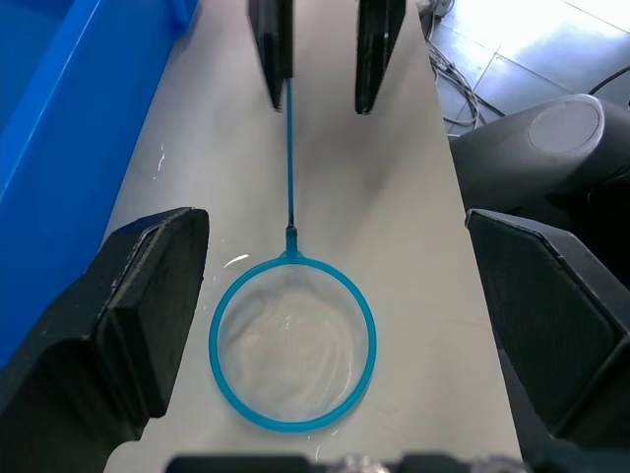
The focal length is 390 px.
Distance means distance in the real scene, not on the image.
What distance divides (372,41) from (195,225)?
106 mm

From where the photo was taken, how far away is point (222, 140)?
0.618 ft

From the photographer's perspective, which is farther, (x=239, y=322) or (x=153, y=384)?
(x=239, y=322)

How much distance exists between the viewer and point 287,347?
0.517 ft

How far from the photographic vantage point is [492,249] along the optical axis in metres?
0.087

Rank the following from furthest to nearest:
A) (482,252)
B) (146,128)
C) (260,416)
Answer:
(146,128) > (260,416) > (482,252)

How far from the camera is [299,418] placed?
145 millimetres

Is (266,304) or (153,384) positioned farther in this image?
(266,304)

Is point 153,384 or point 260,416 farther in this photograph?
point 260,416

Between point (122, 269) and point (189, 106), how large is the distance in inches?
5.97

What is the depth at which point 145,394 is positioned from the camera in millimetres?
65

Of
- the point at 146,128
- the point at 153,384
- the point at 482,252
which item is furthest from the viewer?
the point at 146,128

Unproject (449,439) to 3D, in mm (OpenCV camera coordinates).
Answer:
(50, 76, 143)

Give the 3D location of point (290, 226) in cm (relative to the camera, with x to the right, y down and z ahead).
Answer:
(-1.1, -0.4, 17.1)

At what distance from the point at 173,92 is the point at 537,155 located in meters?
0.311

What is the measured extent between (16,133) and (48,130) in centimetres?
1.1

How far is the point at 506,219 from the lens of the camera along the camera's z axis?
0.085m

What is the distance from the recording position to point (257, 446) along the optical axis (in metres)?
0.138

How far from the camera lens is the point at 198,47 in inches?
8.20

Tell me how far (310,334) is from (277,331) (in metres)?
0.014

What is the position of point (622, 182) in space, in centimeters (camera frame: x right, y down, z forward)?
(25.1, -4.3, 31.0)

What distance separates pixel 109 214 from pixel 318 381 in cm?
11.4

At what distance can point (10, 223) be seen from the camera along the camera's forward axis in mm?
98
